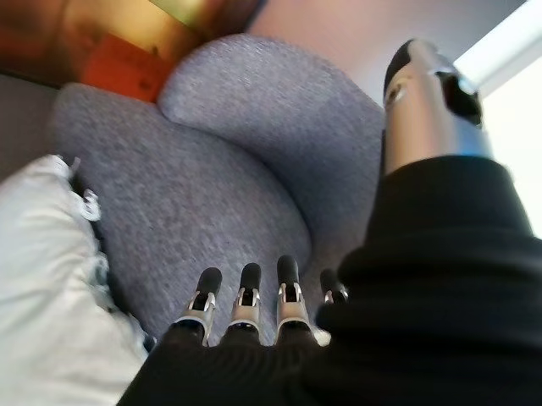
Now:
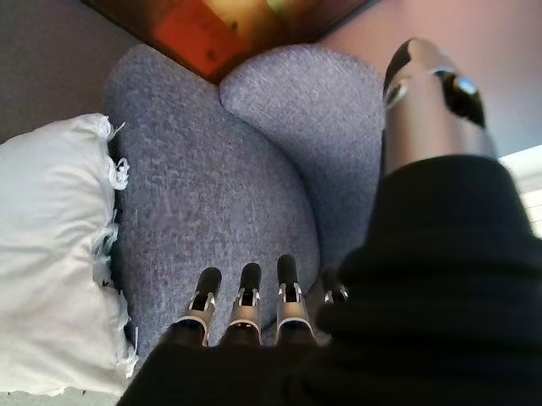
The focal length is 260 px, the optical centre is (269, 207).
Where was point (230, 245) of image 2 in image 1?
[217, 237]
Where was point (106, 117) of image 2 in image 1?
[58, 157]
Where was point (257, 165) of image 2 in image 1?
[218, 162]
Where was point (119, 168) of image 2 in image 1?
[87, 200]
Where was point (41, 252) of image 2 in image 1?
[39, 294]
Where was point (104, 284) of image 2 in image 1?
[110, 310]
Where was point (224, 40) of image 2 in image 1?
[150, 65]
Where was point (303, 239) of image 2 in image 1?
[286, 217]
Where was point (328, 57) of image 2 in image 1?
[245, 43]
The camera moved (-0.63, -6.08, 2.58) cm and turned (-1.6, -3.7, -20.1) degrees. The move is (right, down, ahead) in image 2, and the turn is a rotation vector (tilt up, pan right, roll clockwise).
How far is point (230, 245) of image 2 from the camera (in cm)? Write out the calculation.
In image 1: (217, 237)
Lens distortion: small
With the camera's turn undone = (217, 237) rotated by (1.6, 3.7, 20.1) degrees = (228, 213)
Disparity in y = 213 - 245 = -32 px
Pixels from centre = 213 - 207 = 6 px
Depth = (focal length · move down - pixels from centre · move ahead) / disparity = (260 · (-6.08) - 6 · 2.58) / (-32) = (-1580.8 - 15.48) / (-32) = -1596.28 / (-32) = 49.9 cm
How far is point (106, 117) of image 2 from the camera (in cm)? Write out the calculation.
In image 1: (58, 157)
Lens distortion: small
With the camera's turn undone = (58, 157) rotated by (1.6, 3.7, 20.1) degrees = (112, 88)
Disparity in y = 88 - 117 = -29 px
Pixels from centre = 88 - 207 = -119 px
Depth = (focal length · move down - pixels from centre · move ahead) / disparity = (260 · (-6.08) - (-119) · 2.58) / (-29) = (-1580.8 - (-307.02)) / (-29) = -1273.78 / (-29) = 43.9 cm
